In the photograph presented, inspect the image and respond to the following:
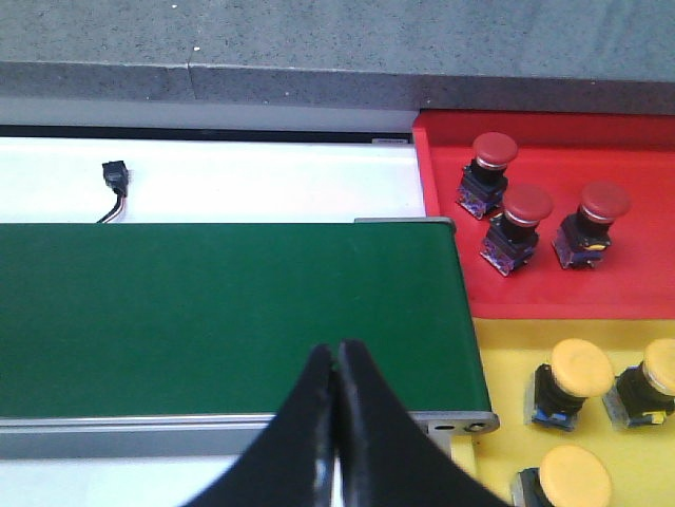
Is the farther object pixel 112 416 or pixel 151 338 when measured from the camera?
pixel 151 338

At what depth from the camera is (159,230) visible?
388 millimetres

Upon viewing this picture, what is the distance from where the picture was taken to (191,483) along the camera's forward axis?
0.345m

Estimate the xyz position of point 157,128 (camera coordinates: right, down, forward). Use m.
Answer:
(-0.190, -0.121, 0.562)

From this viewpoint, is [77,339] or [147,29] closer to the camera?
[77,339]

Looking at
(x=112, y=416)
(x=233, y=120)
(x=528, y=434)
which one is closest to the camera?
(x=112, y=416)

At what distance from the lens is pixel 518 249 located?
1.397 ft

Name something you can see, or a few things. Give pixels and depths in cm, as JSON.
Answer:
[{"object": "yellow tray", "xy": [506, 359], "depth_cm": 40.2}, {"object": "red tray", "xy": [443, 189], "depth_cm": 51.7}]

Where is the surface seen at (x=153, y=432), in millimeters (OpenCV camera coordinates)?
(-108, 114, 313)

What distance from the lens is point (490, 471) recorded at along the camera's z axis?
1.153 ft

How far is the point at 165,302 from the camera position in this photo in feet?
1.152

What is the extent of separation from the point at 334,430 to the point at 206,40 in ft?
1.618

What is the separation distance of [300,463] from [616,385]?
0.368m

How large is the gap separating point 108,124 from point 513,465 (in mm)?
497

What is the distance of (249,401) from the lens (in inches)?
12.20

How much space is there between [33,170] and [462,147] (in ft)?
1.444

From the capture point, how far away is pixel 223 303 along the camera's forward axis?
0.352 meters

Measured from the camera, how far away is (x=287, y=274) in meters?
0.368
